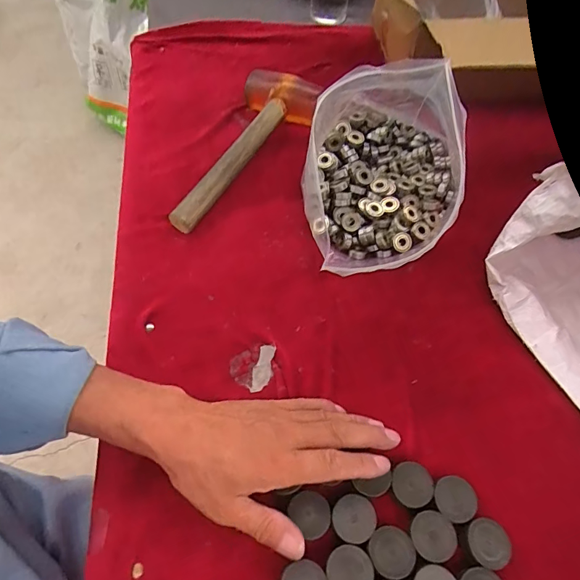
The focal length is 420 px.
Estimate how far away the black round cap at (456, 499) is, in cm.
33.1
